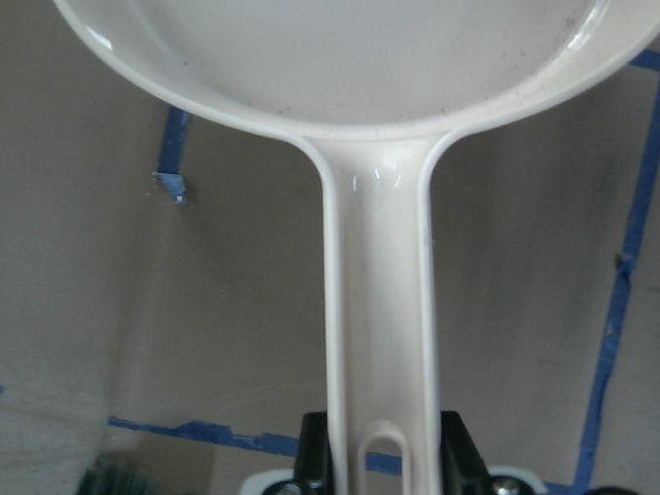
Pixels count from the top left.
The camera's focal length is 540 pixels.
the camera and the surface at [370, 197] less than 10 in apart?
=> yes
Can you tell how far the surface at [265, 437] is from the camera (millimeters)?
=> 269
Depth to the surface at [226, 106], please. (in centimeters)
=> 18.1
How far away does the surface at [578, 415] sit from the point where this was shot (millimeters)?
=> 280
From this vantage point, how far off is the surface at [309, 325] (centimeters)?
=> 26.9
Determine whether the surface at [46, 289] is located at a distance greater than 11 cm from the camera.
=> yes
